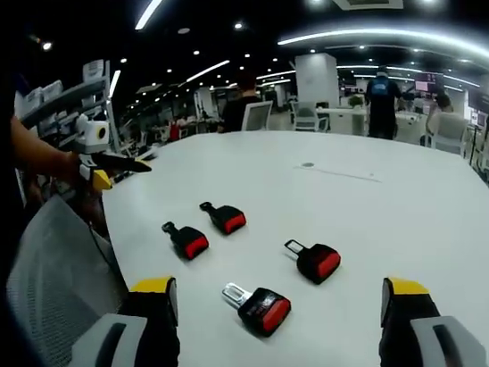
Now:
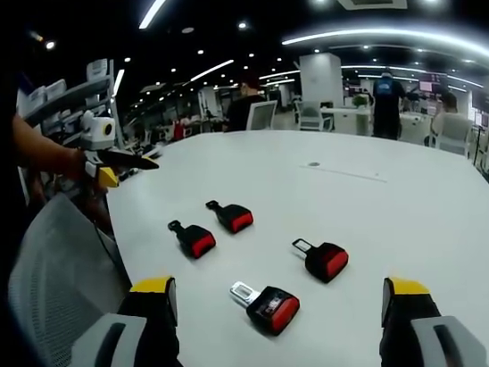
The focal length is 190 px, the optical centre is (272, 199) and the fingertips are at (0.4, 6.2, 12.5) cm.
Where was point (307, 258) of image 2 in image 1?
[299, 259]
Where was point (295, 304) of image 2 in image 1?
[286, 306]
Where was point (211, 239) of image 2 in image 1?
[204, 241]
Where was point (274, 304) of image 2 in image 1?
[265, 306]
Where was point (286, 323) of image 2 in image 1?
[278, 325]
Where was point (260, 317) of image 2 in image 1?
[251, 318]
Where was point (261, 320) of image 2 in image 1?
[251, 321]
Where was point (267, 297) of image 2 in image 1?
[258, 299]
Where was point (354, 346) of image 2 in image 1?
[348, 347]
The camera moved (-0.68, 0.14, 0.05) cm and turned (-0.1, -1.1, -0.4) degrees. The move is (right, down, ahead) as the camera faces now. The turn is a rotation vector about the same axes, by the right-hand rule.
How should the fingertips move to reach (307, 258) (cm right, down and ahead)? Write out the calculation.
Same point in image 1: (299, 259)
Lens distortion: small
With the camera's turn undone = (299, 259) rotated by (0.1, 1.1, 0.4) degrees = (302, 259)
Disparity in x = 302 − 307 = -5 px, too small to triangulate
Depth ≈ 25.4 cm
Right of the camera ≈ 4.9 cm
Down from the camera ≈ 8.3 cm
Offset = (right, down, depth) − fingertips = (4.9, 8.3, 25.4) − (0.4, 6.2, 12.5) = (4.5, 2.1, 12.9) cm
Would the fingertips close on that exact spot? no
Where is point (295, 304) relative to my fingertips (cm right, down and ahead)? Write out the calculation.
Same point in image 1: (286, 306)
Lens distortion: too large to triangulate
Depth ≈ 19.1 cm
Right of the camera ≈ 2.6 cm
Down from the camera ≈ 12.0 cm
Offset = (right, down, depth) − fingertips = (2.6, 12.0, 19.1) − (0.4, 6.2, 12.5) = (2.2, 5.8, 6.6) cm
Would the fingertips close on that exact spot? no
